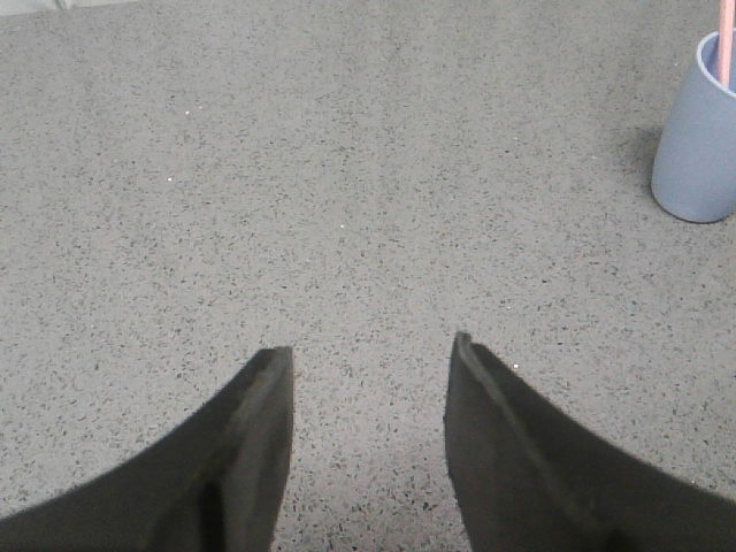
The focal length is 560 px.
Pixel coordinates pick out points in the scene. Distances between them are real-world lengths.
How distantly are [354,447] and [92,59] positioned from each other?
420 millimetres

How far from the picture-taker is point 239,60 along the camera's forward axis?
50.3 cm

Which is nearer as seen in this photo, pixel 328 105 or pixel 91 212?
pixel 91 212

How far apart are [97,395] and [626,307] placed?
12.28 inches

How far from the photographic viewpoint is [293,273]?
36.4 cm

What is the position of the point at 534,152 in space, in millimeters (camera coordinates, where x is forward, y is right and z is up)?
(427, 125, 74)

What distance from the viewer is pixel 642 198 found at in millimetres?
398

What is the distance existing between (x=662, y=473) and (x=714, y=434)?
0.279m

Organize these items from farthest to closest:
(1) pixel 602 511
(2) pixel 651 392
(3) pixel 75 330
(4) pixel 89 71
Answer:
(4) pixel 89 71, (3) pixel 75 330, (2) pixel 651 392, (1) pixel 602 511

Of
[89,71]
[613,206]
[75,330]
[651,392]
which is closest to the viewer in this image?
[651,392]

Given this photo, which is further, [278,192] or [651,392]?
[278,192]

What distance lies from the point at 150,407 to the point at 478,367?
25.9cm

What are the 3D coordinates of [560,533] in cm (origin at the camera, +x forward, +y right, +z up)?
(6.8, 2.3, -3.4)

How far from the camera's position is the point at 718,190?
351 millimetres

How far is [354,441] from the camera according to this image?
29.9 centimetres

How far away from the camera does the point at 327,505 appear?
0.919 ft

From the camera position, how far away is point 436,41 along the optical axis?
0.517m

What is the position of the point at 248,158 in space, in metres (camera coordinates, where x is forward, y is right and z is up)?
(0.428, -0.091, 0.070)

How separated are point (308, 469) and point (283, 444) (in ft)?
0.651

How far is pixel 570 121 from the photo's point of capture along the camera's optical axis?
448 millimetres

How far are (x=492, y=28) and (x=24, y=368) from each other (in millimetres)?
462

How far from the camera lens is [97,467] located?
0.959 feet

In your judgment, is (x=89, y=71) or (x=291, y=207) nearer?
(x=291, y=207)
